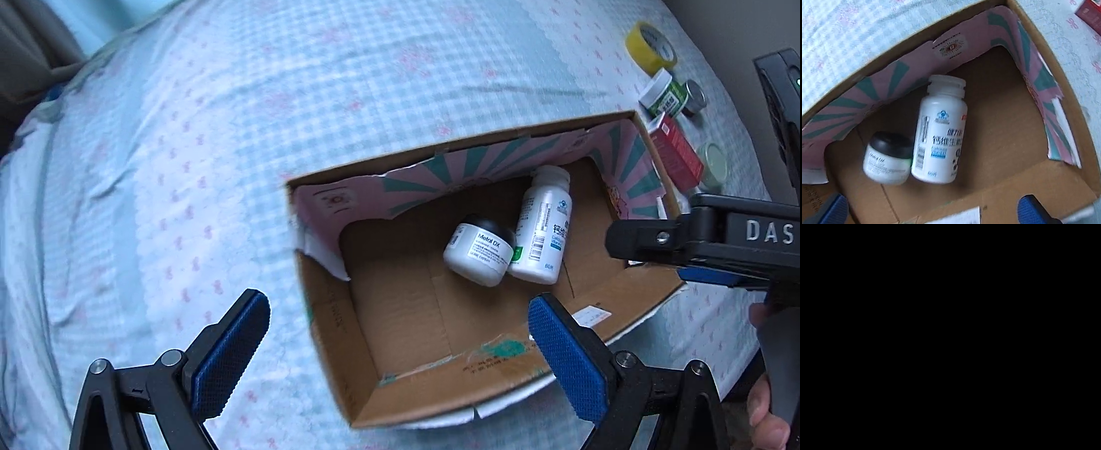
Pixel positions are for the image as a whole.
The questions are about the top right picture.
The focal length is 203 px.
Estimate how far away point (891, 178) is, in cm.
20.4
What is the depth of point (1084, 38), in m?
0.163
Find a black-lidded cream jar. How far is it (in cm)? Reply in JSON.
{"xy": [887, 157], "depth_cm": 20.0}
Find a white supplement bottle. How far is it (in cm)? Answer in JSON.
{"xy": [940, 131], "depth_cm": 18.4}
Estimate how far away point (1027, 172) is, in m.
0.190
